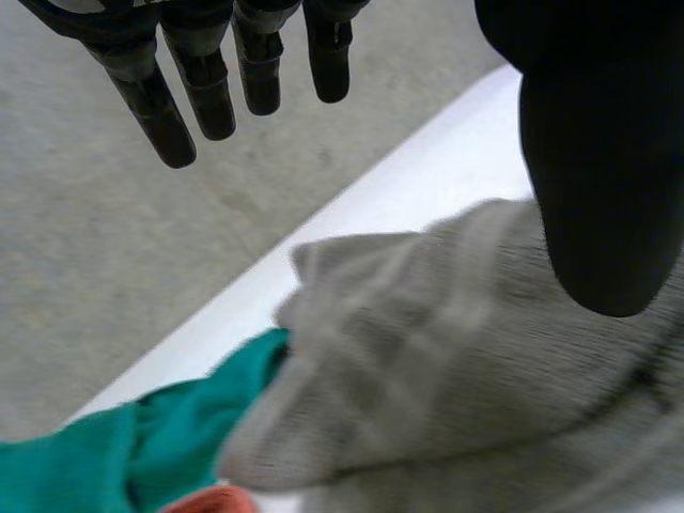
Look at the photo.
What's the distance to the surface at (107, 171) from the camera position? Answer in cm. 63 centimeters
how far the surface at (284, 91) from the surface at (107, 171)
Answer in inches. 13 inches
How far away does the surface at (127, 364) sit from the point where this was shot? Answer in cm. 67 centimeters
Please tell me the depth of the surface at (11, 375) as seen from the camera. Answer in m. 0.60 meters
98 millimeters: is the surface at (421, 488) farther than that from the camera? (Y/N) Y
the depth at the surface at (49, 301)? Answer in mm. 613 millimeters
